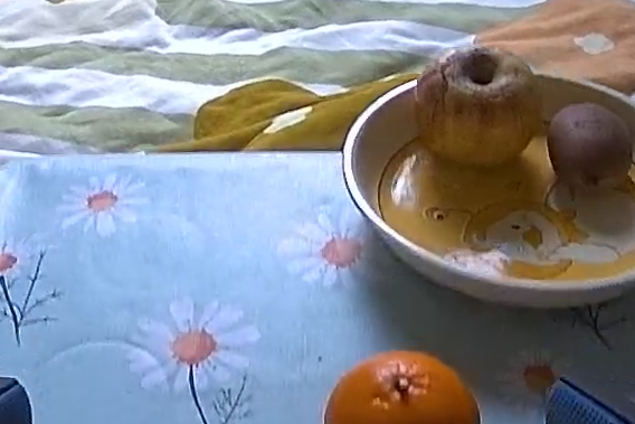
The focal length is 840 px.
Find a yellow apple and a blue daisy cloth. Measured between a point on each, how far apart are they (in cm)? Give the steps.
Yellow apple: at (475, 106), depth ≈ 43.5 cm
Blue daisy cloth: at (134, 317), depth ≈ 40.5 cm
Difference in the image plane ≈ 20.6 cm
Depth difference = 43.5 − 40.5 = 3.0 cm
Total distance = √(difference in the image plane² + depth difference²) = √(20.6² + 3.0²) = 20.8 cm
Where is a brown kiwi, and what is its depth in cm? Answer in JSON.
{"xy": [589, 145], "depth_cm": 43.5}
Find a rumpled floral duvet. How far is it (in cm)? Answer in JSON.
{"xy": [78, 26], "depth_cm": 107.6}
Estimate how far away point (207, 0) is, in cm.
110.0
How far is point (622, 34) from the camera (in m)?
0.975
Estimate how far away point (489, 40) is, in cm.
99.3
